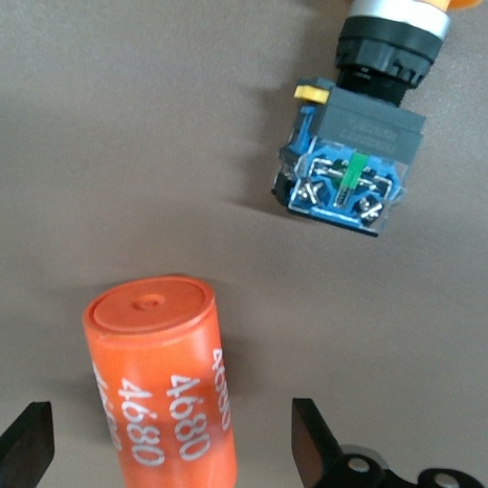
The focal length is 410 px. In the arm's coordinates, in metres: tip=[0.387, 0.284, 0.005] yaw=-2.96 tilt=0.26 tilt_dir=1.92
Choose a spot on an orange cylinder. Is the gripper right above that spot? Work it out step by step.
Orange cylinder: pixel (165, 393)
Going straight down, the gripper lands at: (174, 409)
Gap right in the image ~ -0.002 m
Gap up in the image ~ 0.030 m
Image right, in the arm's axes = (cos(yaw), sin(yaw)) = (cos(-2.96), sin(-2.96)) = (-0.984, -0.181)
Image up, in the arm's axes = (-sin(yaw), cos(yaw)) = (0.181, -0.984)
Move = gap right * image right + gap up * image up = -0.002 * (-0.984, -0.181) + 0.030 * (0.181, -0.984) = (0.007, -0.029) m
Target = tip + move = (0.387, 0.284) + (0.007, -0.029) = (0.394, 0.255) m
Length of the move = sqrt(0.007**2 + (-0.029)**2) = 0.030 m
Lined up (within 0.02 m)? 0.030 >= 0.02, so no
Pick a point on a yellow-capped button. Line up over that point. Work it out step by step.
Yellow-capped button: pixel (354, 157)
Going straight down, the gripper lands at: (174, 409)
Gap right in the image ~ 0.060 m
Gap up in the image ~ 0.100 m
Image right, in the arm's axes = (cos(yaw), sin(yaw)) = (cos(-2.96), sin(-2.96)) = (-0.984, -0.181)
Image up, in the arm's axes = (-sin(yaw), cos(yaw)) = (0.181, -0.984)
Move = gap right * image right + gap up * image up = 0.060 * (-0.984, -0.181) + 0.100 * (0.181, -0.984) = (-0.041, -0.109) m
Target = tip + move = (0.387, 0.284) + (-0.041, -0.109) = (0.346, 0.175) m
Length of the move = sqrt((-0.041)**2 + (-0.109)**2) = 0.116 m
Lined up before the move (within 0.02 m)? 0.116 >= 0.02, so no
